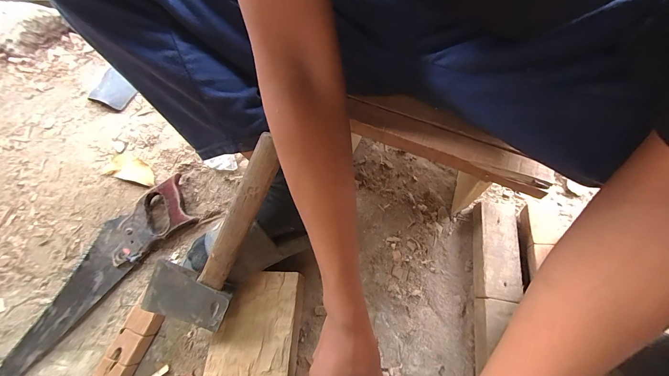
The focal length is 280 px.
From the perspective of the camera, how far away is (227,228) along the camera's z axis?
35.1 centimetres

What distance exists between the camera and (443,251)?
0.470 metres

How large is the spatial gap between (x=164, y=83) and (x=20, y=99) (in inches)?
24.15

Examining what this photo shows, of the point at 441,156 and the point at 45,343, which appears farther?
the point at 45,343

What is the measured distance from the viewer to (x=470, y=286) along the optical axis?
1.474 feet

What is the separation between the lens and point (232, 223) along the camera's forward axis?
35.0 cm

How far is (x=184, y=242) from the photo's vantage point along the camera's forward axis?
493 millimetres

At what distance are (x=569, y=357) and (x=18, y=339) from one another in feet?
2.295

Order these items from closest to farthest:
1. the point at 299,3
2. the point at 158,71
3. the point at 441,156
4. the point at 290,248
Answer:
the point at 299,3
the point at 158,71
the point at 441,156
the point at 290,248

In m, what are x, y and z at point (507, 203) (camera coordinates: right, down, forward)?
(0.304, 0.027, 0.498)

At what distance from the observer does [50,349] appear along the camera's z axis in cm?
43.8

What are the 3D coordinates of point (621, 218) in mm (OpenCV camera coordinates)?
(187, 20, 185)

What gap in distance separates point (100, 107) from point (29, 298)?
38.7 cm

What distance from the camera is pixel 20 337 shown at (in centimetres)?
44.0

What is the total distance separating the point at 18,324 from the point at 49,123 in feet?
1.311

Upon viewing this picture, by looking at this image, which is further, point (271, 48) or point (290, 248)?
point (290, 248)

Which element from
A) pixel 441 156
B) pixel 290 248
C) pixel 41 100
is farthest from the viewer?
pixel 41 100

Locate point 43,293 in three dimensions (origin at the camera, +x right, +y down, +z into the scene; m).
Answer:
(-0.482, 0.174, 0.470)

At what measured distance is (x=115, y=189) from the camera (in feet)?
1.751

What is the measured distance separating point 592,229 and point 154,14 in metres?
0.438

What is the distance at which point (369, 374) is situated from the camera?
0.290 meters

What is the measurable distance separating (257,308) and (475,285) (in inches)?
13.01
